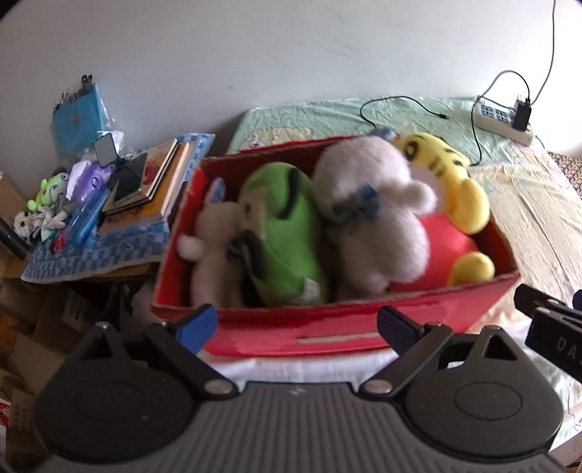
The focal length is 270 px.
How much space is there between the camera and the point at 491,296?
177 millimetres

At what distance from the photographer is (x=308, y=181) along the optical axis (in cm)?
21.7

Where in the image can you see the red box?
(327,327)

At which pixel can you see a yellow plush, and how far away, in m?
(455,182), 0.190 m

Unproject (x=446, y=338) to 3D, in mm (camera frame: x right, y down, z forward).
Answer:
(51, 34, 81)

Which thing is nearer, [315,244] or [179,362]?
[179,362]

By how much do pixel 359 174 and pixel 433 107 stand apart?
21.93 inches

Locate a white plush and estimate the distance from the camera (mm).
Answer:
(371,225), 177 mm

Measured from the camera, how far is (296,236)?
7.86 inches

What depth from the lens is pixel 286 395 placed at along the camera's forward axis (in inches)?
2.25

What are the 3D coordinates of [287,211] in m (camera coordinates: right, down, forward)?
(-0.009, -0.021, 0.192)

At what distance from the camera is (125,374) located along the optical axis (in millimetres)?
55

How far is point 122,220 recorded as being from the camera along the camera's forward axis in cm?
45.8

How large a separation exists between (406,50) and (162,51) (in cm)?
60.9

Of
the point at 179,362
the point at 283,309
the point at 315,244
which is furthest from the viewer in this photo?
the point at 315,244

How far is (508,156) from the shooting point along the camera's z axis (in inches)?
16.78

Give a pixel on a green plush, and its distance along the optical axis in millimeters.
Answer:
(287, 232), 198 millimeters

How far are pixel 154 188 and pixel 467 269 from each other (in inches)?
20.77

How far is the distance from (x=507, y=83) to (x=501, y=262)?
71.8 cm

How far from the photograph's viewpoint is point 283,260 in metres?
0.192

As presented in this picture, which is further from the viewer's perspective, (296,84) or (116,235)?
(296,84)
